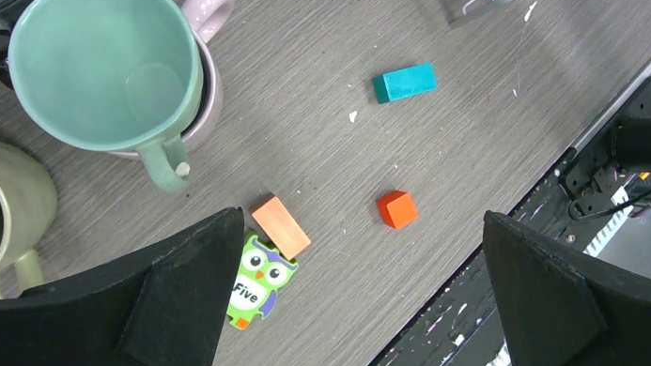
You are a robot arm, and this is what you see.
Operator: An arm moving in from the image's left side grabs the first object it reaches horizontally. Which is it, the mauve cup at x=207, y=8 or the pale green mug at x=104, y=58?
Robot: The pale green mug.
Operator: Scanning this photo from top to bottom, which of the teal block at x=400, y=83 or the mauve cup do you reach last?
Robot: The teal block.
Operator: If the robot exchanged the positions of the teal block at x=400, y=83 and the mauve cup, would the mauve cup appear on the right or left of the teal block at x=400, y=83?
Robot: Right.
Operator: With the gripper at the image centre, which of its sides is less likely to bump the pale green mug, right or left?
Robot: Right.
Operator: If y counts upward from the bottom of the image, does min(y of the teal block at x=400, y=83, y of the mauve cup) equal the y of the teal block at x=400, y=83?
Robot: Yes.
